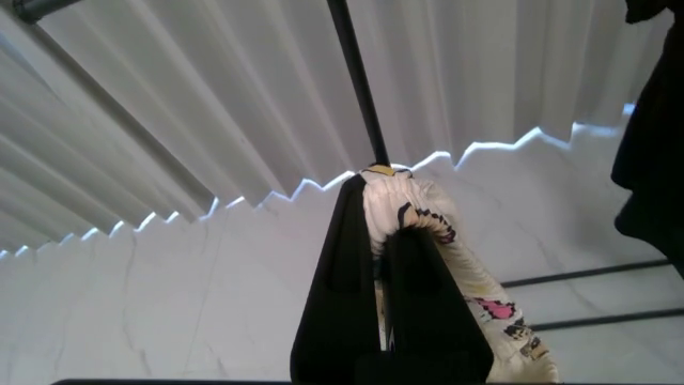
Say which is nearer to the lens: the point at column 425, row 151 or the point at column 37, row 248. point at column 425, row 151
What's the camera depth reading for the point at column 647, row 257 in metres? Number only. 1.04
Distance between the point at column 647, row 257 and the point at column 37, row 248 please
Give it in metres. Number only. 2.86
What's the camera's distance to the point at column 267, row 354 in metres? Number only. 1.22
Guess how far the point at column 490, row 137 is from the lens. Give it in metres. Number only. 1.39
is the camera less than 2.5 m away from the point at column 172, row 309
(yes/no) Yes.
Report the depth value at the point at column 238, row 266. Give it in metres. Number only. 1.50
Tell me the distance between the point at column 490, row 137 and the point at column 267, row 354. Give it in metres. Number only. 1.17
